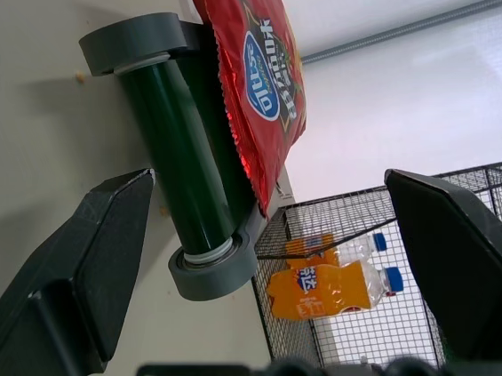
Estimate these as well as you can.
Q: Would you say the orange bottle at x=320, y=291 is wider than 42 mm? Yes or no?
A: yes
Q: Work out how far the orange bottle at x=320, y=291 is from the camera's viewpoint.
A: about 424 mm
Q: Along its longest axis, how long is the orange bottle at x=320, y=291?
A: about 158 mm
